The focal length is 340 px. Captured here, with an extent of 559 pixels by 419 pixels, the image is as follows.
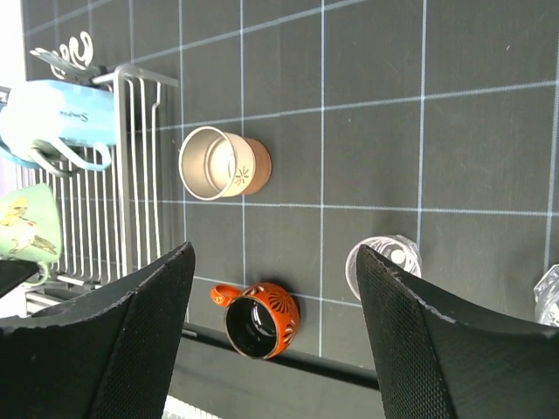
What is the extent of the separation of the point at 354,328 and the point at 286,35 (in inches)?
13.54

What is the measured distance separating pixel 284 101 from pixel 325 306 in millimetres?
245

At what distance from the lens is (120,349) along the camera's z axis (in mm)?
80

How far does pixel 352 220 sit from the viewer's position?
0.37 metres

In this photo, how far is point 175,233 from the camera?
506mm

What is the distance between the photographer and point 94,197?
0.59m

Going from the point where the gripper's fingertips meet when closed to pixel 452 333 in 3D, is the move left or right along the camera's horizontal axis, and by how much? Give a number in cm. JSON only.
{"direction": "right", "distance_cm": 3.7}

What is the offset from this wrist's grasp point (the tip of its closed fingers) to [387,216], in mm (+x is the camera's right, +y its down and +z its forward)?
(113, -11, 205)

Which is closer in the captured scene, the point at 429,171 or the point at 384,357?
the point at 384,357

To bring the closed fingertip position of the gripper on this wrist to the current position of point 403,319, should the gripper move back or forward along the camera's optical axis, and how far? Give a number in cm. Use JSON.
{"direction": "back", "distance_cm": 5.6}

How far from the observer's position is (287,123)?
0.40 meters

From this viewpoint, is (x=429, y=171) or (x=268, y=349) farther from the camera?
(x=268, y=349)

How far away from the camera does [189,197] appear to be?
1.601ft

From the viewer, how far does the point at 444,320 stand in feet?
0.23

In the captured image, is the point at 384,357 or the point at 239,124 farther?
the point at 239,124

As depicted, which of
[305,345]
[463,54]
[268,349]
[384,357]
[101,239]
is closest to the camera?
[384,357]

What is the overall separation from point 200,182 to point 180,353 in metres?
0.28

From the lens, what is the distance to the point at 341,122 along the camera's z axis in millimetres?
371

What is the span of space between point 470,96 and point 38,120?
472 millimetres

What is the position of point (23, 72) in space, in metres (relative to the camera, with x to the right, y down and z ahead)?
(-0.527, -0.281, 0.692)

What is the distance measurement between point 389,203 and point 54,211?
36.2 centimetres

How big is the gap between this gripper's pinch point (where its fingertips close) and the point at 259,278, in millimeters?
298

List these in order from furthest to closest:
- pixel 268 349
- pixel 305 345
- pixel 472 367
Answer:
1. pixel 305 345
2. pixel 268 349
3. pixel 472 367

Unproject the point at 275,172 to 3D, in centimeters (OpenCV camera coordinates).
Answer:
(-0.6, -4.5, 41.6)

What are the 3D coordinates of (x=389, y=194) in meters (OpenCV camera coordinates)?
(0.112, -0.015, 0.351)

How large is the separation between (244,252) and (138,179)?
0.22 meters

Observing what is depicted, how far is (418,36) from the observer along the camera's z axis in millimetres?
327
